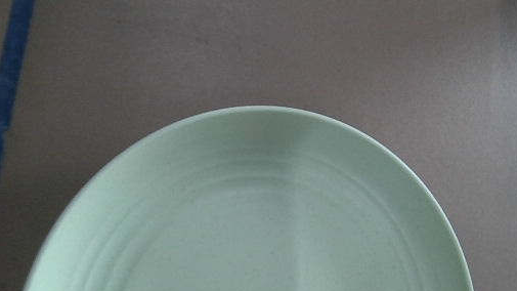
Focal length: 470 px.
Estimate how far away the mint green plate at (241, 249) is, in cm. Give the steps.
Physical size ≈ 22.1 cm
Opposite edges: (30, 274), (469, 274)
Apparent size = 469 − 30 = 439 px
Depth = focal length × physical size / apparent size = 470 × 22.1 / 439 = 23.7 cm
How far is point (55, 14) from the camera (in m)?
0.240
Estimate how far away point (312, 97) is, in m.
0.279
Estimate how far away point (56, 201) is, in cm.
23.0
